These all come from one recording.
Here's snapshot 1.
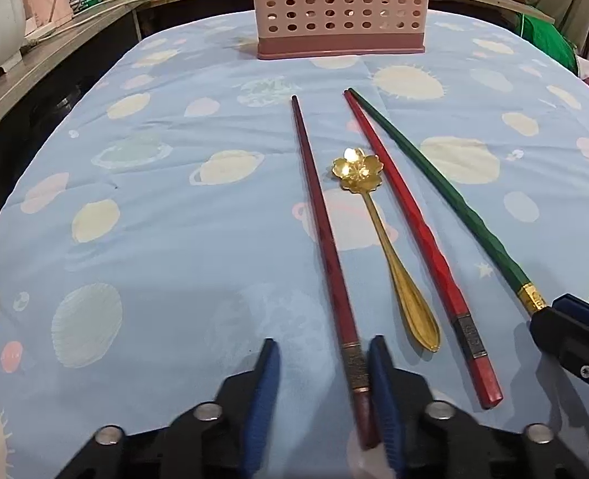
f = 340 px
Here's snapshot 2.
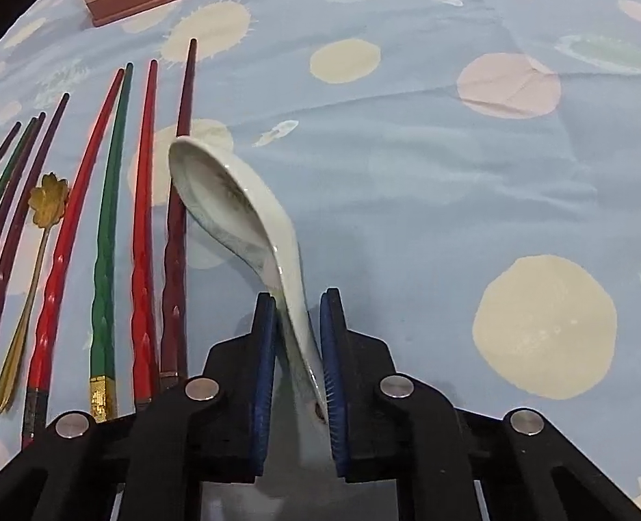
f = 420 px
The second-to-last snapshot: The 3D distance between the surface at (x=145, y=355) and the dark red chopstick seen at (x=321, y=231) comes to 100 millimetres.
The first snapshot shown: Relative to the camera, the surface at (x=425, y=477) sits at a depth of 60 millimetres.
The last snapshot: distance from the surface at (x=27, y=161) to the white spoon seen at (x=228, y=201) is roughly 166 millimetres
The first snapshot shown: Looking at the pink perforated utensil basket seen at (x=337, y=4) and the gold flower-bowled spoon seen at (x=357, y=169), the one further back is the pink perforated utensil basket.
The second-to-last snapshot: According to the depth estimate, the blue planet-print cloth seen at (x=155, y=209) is 185 millimetres from the camera.
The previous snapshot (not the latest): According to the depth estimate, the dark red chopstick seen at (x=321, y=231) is 164 millimetres from the camera.
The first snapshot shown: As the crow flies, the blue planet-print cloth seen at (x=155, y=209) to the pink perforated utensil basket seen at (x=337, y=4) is 262 millimetres.
